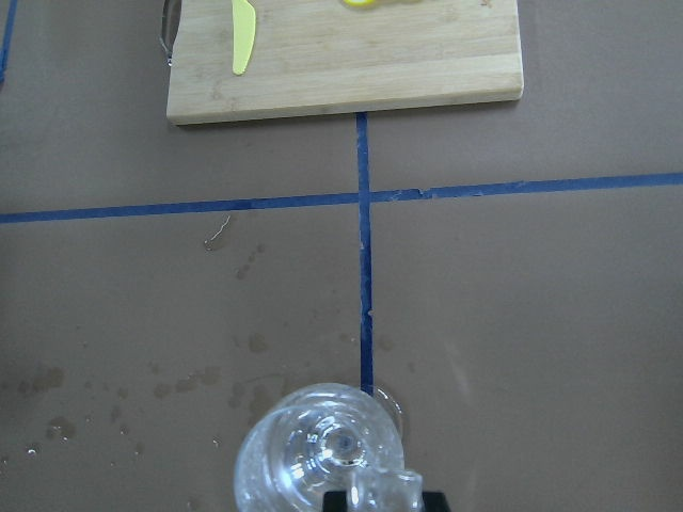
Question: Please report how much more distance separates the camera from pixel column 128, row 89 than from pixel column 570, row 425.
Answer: Approximately 5.4 in

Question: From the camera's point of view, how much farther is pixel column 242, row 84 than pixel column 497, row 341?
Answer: Approximately 2.9 in

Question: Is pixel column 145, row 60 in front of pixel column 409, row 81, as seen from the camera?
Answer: No

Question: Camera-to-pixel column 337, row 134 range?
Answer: Approximately 18.0 in

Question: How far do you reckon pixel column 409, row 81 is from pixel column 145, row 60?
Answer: Approximately 11.0 in

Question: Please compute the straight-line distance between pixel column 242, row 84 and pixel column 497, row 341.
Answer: Approximately 12.8 in

